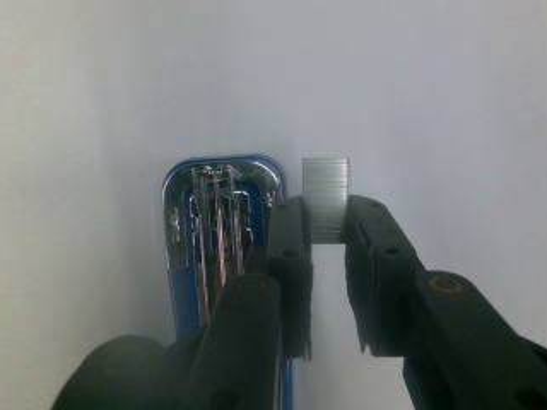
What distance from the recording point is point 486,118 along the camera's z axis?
182mm

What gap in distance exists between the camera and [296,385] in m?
0.181

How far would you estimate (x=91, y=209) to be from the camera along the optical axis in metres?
0.181

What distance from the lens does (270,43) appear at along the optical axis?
182 millimetres

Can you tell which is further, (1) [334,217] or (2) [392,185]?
(2) [392,185]

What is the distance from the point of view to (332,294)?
0.181 meters

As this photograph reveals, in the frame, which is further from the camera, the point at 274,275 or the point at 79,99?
the point at 79,99

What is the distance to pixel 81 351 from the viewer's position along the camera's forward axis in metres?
0.181

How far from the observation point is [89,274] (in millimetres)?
181

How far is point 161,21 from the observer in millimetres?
182

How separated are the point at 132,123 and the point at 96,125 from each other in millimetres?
17

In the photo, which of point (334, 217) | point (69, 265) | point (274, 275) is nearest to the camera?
point (274, 275)

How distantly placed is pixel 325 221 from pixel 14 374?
0.572 ft

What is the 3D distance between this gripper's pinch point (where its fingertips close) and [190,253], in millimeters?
73

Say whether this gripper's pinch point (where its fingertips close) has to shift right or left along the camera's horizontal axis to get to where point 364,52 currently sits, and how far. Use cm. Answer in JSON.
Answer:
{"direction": "right", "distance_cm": 3.1}

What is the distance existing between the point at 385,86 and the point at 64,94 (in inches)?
6.12

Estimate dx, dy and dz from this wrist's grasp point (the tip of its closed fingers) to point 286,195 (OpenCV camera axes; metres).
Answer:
(-0.008, -0.011, 0.067)

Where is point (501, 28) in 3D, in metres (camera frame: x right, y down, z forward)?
(0.117, -0.090, 0.183)

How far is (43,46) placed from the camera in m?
0.181

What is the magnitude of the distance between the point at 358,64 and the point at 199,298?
0.440 ft

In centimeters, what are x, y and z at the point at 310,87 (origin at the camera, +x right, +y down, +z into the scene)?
(1.8, -5.8, 18.2)

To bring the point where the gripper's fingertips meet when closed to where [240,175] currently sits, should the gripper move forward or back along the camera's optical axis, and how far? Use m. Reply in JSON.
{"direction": "forward", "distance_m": 0.052}

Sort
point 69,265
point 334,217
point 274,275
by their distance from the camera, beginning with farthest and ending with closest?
1. point 69,265
2. point 334,217
3. point 274,275

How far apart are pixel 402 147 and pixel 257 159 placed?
7.3 centimetres

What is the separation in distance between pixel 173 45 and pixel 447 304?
6.72 inches

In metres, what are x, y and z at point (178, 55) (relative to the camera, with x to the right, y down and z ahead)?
(-0.046, -0.072, 0.182)
